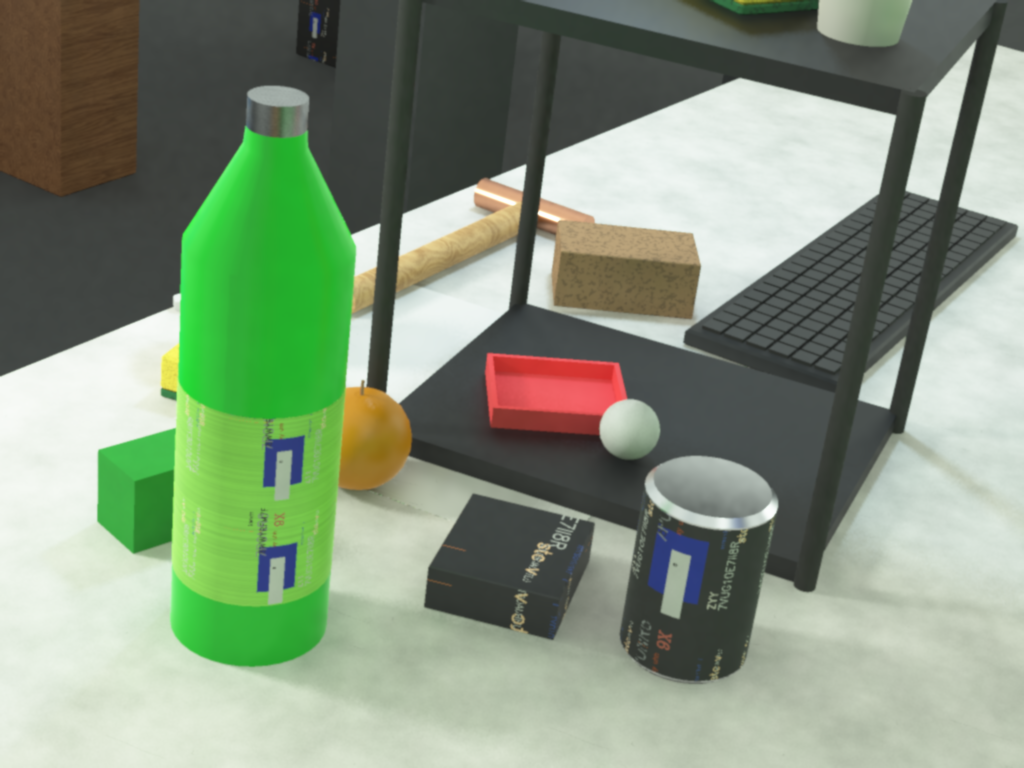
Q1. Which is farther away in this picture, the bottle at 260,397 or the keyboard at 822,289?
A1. keyboard

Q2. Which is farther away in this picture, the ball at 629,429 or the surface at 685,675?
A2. ball at 629,429

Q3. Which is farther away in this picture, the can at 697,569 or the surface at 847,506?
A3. surface at 847,506

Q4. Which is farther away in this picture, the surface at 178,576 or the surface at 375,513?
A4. surface at 375,513

